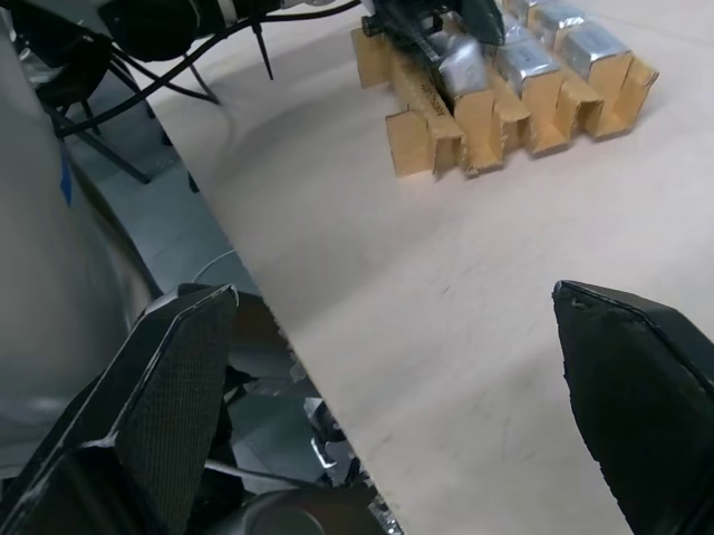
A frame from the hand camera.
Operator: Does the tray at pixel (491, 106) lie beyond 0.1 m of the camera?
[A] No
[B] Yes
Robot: [B] Yes
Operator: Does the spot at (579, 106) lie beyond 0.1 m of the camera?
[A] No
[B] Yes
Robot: [B] Yes
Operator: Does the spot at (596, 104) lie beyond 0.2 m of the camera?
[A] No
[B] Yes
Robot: [B] Yes
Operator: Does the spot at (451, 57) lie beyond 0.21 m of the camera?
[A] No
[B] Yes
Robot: [B] Yes
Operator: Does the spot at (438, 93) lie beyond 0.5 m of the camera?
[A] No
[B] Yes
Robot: [A] No
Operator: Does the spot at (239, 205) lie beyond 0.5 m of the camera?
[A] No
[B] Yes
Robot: [A] No
